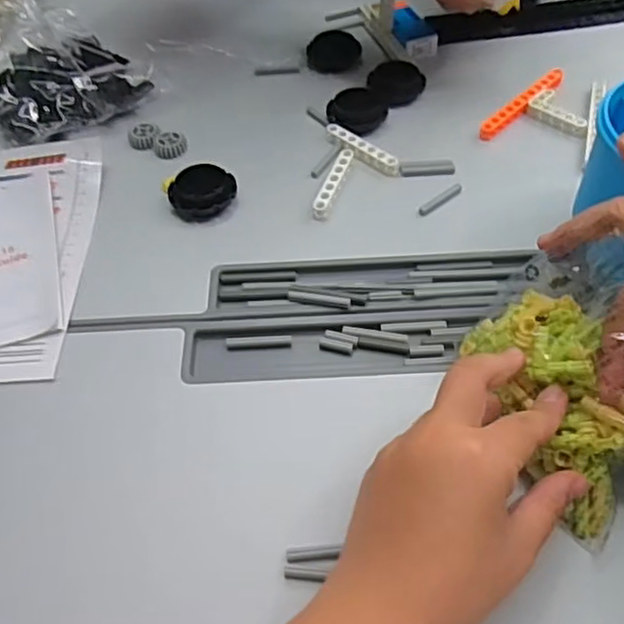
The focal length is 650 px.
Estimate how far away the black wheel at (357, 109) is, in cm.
52.5
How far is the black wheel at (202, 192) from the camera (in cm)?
46.9
